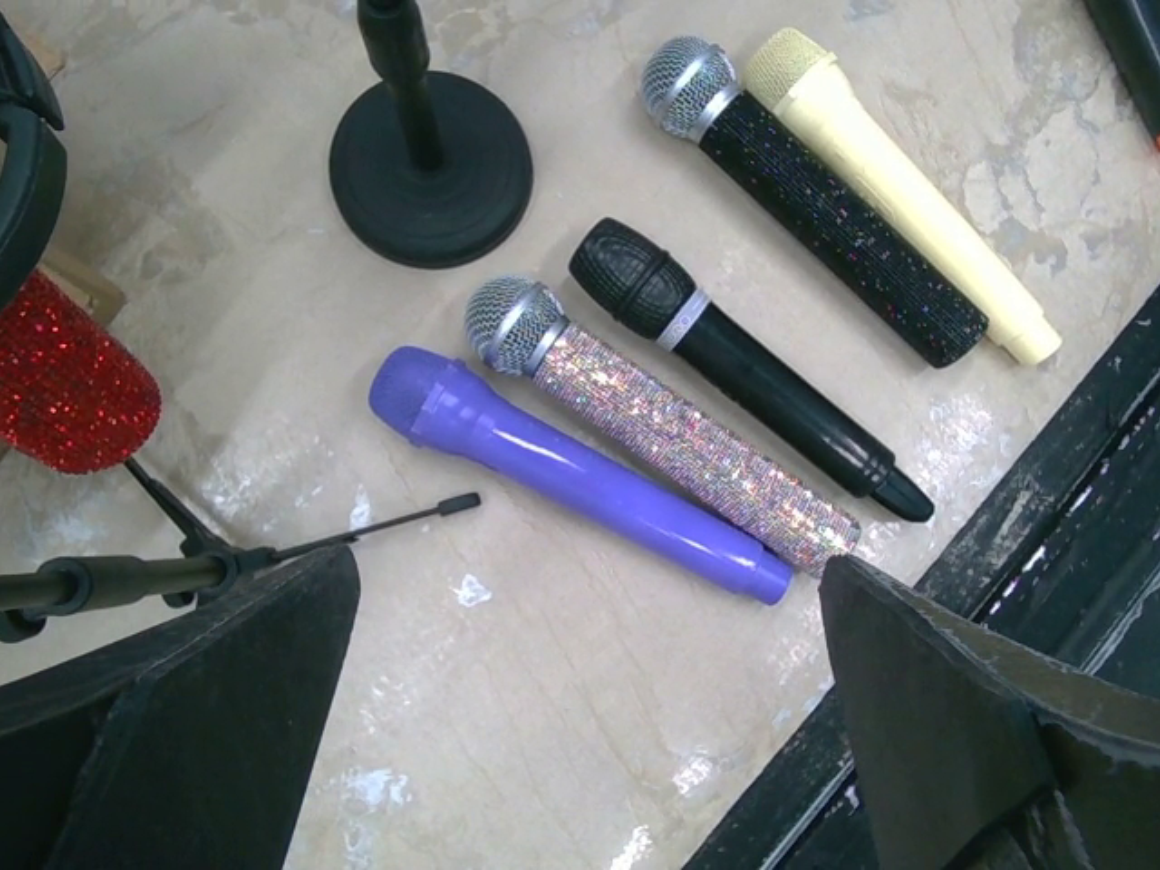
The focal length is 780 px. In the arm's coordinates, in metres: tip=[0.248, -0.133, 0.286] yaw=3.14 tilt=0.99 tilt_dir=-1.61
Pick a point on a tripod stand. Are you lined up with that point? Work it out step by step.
Tripod stand: pixel (75, 584)
Spot straight below the gripper: (578, 562)
Gap right in the image ≈ -0.164 m
Gap up in the image ≈ -0.007 m
Image right, in the arm's axes = (cos(yaw), sin(yaw)) = (cos(3.14), sin(3.14)) = (-1.000, 0.002)
Image up, in the arm's axes = (-sin(yaw), cos(yaw)) = (-0.002, -1.000)
Move = gap right * image right + gap up * image up = -0.164 * (-1.000, 0.002) + (-0.007) * (-0.002, -1.000) = (0.164, 0.007) m
Target = tip + move = (0.248, -0.133) + (0.164, 0.007) = (0.412, -0.126) m
Distance to move = sqrt(0.164^2 + 0.007^2) = 0.164 m
Lined up (within 0.02 m)? 0.164 >= 0.02, so no
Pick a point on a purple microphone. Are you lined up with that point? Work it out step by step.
Purple microphone: pixel (437, 403)
Spot straight below the gripper: (578, 562)
Gap right in the image ≈ -0.069 m
Gap up in the image ≈ 0.076 m
Image right, in the arm's axes = (cos(yaw), sin(yaw)) = (cos(3.14), sin(3.14)) = (-1.000, 0.002)
Image up, in the arm's axes = (-sin(yaw), cos(yaw)) = (-0.002, -1.000)
Move = gap right * image right + gap up * image up = -0.069 * (-1.000, 0.002) + 0.076 * (-0.002, -1.000) = (0.069, -0.076) m
Target = tip + move = (0.248, -0.133) + (0.069, -0.076) = (0.317, -0.209) m
Distance to move = sqrt(0.069^2 + (-0.076)^2) = 0.103 m
Lined up (within 0.02 m)? 0.103 >= 0.02, so no
